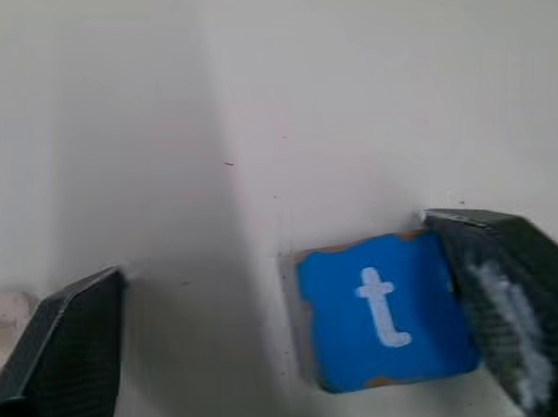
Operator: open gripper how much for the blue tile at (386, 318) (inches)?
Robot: 1.2in
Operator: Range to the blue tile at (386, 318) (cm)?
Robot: 9.0cm
